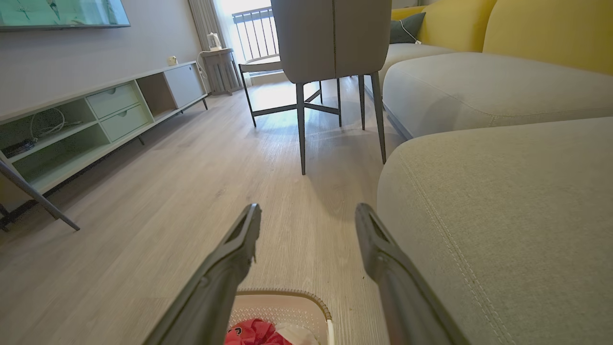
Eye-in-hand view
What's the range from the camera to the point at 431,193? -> 357 mm
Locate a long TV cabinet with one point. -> 96,119
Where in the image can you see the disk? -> I can't tell, because I don't see any disk.
